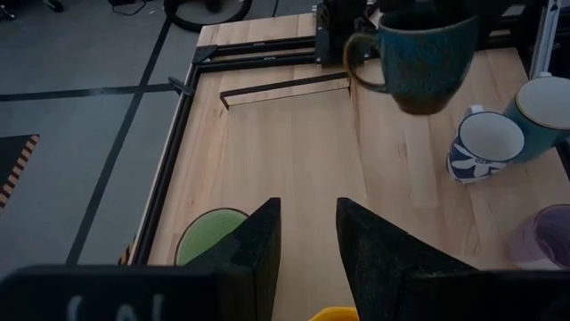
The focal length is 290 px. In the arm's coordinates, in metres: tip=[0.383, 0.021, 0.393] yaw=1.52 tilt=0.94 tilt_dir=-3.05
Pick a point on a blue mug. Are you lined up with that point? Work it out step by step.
Blue mug: pixel (419, 55)
Where the gripper would land if lowered straight down: (345, 314)
Gap right in the image: about 0.104 m
Gap up in the image: about 0.204 m
Image right, in the arm's axes = (cos(yaw), sin(yaw)) = (cos(1.52), sin(1.52)) = (0.051, 0.999)
Image up, in the arm's axes = (-sin(yaw), cos(yaw)) = (-0.999, 0.051)
Move = gap right * image right + gap up * image up = 0.104 * (0.051, 0.999) + 0.204 * (-0.999, 0.051) = (-0.198, 0.114) m
New position = tip + move = (0.383, 0.021) + (-0.198, 0.114) = (0.185, 0.135) m
Distance to move = sqrt((-0.198)^2 + 0.114^2) = 0.228 m
Lined up (within 0.02 m)? 0.228 >= 0.02, so no
